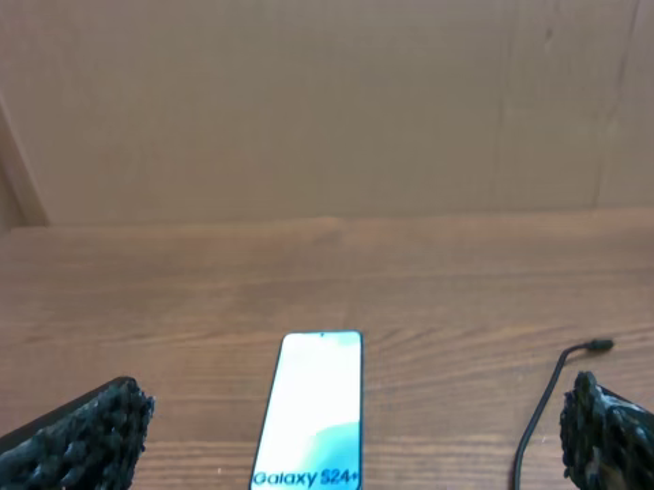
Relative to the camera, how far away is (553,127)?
565 mm

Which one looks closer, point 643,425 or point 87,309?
point 643,425

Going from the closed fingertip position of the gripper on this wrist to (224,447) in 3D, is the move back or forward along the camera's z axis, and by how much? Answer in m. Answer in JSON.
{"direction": "forward", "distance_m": 0.237}

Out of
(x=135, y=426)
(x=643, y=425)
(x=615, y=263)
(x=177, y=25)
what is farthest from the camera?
(x=177, y=25)

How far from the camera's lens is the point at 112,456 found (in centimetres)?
8.8

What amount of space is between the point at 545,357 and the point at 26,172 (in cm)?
72.5

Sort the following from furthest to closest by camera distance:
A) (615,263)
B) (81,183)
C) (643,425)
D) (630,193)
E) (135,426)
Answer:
(81,183) → (630,193) → (615,263) → (135,426) → (643,425)

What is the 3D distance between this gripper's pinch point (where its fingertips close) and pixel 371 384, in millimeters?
288

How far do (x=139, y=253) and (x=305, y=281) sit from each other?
0.242 meters

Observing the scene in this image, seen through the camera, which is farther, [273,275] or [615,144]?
[615,144]

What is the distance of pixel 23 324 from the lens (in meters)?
0.491

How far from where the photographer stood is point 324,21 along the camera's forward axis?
53.7 cm

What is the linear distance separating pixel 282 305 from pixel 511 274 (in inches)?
10.09

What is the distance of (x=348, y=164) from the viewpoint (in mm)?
618

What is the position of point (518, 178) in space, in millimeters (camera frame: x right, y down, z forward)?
(269, -93, 603)

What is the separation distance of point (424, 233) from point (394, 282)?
0.120m

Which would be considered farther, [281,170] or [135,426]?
[281,170]

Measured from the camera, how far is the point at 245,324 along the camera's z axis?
45.6 centimetres

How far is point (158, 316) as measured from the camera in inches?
18.96

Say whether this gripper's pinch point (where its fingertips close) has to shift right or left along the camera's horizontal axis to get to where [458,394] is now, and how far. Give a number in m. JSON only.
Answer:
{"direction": "right", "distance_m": 0.100}

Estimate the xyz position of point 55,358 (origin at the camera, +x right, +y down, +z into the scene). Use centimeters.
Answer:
(-25.7, 10.8, 43.8)

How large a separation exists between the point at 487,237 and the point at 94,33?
1.831 ft

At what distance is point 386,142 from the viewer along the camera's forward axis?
0.598 meters

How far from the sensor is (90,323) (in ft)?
1.580

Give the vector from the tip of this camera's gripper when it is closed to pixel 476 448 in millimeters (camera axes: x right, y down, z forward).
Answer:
(100, 111, 211)

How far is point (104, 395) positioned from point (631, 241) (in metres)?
0.605

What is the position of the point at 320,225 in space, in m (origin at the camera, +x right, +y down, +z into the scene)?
(-0.007, -0.028, 0.629)
